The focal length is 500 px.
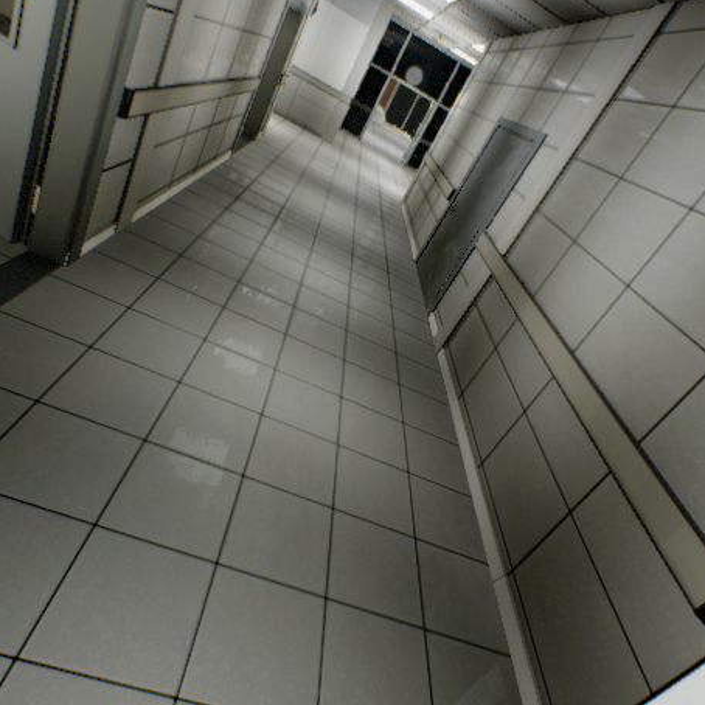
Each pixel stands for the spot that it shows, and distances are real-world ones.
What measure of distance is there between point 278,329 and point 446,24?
28.8ft

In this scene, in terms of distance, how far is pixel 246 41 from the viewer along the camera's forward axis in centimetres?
503

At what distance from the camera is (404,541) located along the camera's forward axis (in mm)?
2710

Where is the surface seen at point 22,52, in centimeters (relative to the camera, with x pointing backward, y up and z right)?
(-266, 161, -175)

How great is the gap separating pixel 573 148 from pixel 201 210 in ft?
11.5

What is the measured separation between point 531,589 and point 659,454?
942 millimetres

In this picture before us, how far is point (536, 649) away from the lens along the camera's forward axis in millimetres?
2328

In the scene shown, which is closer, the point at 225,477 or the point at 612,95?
the point at 225,477

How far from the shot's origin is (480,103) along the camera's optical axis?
7484 millimetres

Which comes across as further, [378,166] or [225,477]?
[378,166]

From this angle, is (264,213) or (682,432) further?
(264,213)

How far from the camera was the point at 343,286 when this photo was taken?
516 cm

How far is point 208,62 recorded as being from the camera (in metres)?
4.19

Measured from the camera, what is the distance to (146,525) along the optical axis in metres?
2.12

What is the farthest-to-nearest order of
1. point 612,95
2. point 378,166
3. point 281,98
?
point 378,166, point 281,98, point 612,95

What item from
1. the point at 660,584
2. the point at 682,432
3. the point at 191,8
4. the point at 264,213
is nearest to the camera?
the point at 660,584

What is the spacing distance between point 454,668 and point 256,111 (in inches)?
325

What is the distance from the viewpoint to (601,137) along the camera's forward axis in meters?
3.63

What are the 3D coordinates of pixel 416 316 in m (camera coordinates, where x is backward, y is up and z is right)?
(-5.47, 0.41, 0.73)

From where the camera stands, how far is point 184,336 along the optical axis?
10.6 feet

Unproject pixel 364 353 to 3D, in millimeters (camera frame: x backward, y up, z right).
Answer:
(-4198, 0, 109)

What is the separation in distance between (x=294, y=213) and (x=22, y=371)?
173 inches

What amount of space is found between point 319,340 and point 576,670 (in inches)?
105
